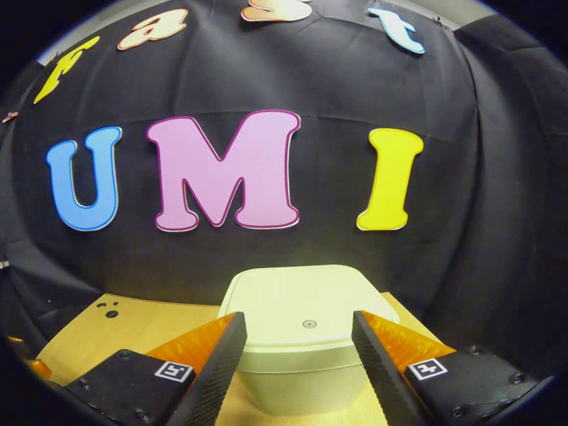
Of the two, the spot at x=284, y=194 and the spot at x=343, y=361, the one nearest the camera is the spot at x=343, y=361.
Of the two, the bin seen at x=303, y=354 and the spot at x=475, y=165, the one nearest the camera is the bin seen at x=303, y=354.
Of the two, the spot at x=194, y=307 and the spot at x=418, y=152, the one nearest the camera is the spot at x=418, y=152.
A string stretched from the spot at x=418, y=152 to the bin seen at x=303, y=354 would measure 54 centimeters.
distance from the spot at x=194, y=307 to the spot at x=166, y=326 is roughly 13 centimeters
The spot at x=135, y=282 has a depth from the camera of 59 centimeters.
Relative to the camera, the spot at x=166, y=326 sits at a depth of 52 centimeters.
